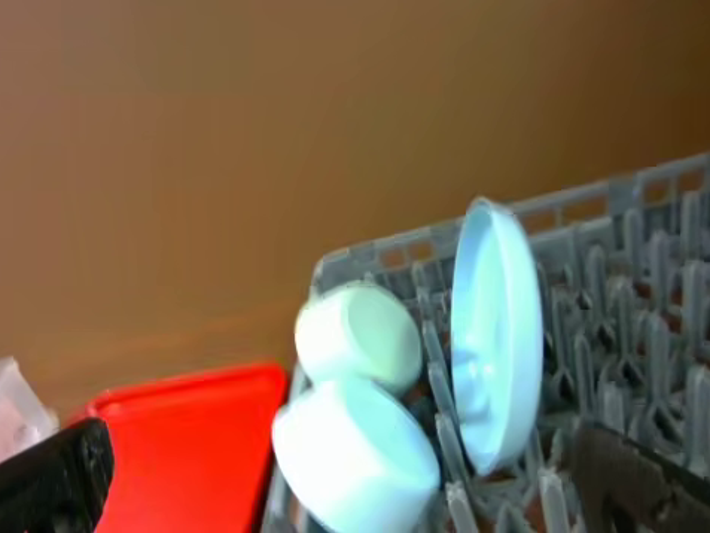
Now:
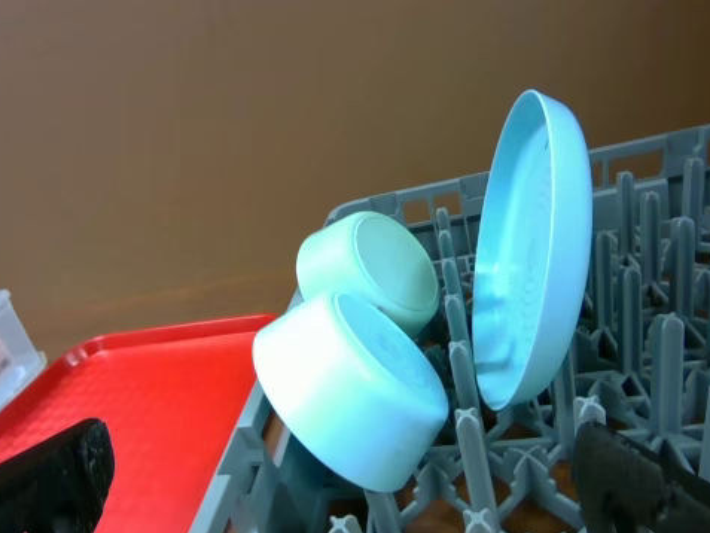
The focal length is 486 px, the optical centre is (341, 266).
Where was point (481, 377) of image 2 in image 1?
[464, 429]
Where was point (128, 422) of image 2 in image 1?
[153, 481]
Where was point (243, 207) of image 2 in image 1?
[230, 255]
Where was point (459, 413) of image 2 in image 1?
[449, 486]
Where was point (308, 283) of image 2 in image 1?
[312, 367]
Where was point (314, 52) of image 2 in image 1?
[286, 114]
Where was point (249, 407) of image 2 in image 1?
[274, 490]
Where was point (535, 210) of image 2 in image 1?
[499, 286]
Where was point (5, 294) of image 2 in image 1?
[12, 364]
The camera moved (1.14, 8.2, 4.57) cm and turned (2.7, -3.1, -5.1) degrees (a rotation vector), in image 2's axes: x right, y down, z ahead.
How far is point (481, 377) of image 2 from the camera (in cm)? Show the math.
Match in image 1: (464, 429)
Lens distortion: small
With the camera's turn undone = (464, 429) rotated by (-2.7, 3.1, 5.1) degrees = (478, 469)
Disparity in y = 469 − 377 = 92 px
Pixels from centre = 469 − 266 = 203 px
Depth = (focal length × move down − pixels from centre × move ahead) / disparity = (486 × 8.2 − 203 × 4.57) / 92 = (3985.2 − 927.71) / 92 = 3057.49 / 92 = 33.2 cm
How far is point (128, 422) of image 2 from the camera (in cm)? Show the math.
Match in image 1: (153, 481)
Lens distortion: small
With the camera's turn undone = (153, 481) rotated by (-2.7, 3.1, 5.1) degrees = (160, 488)
Disparity in y = 488 − 422 = 66 px
Pixels from centre = 488 − 266 = 222 px
Depth = (focal length × move down − pixels from centre × move ahead) / disparity = (486 × 8.2 − 222 × 4.57) / 66 = (3985.2 − 1014.54) / 66 = 2970.66 / 66 = 45.0 cm
